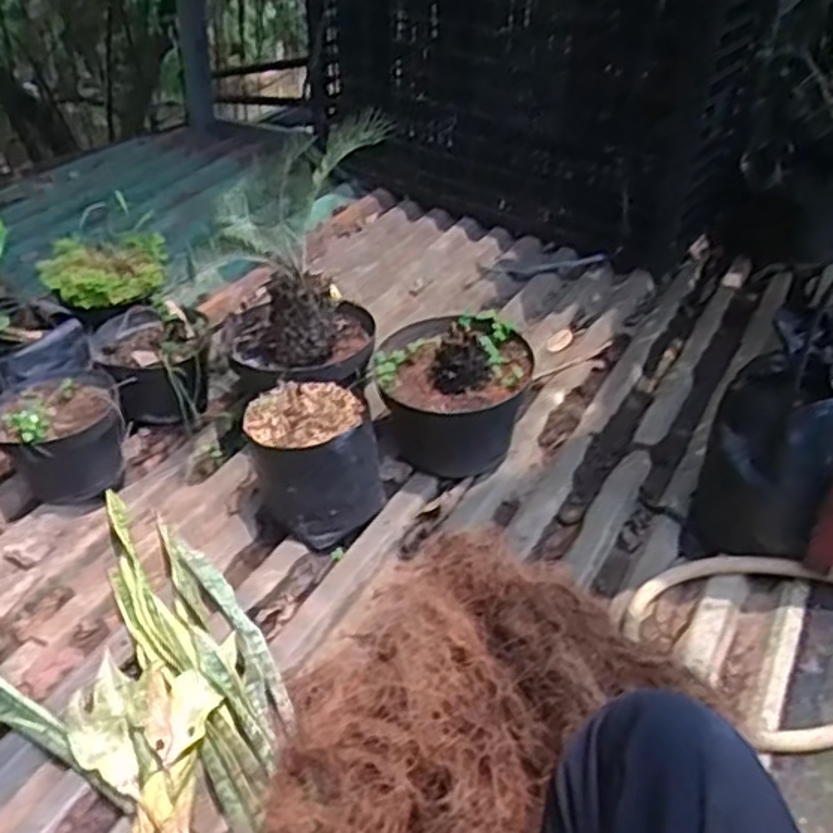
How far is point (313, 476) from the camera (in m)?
1.012
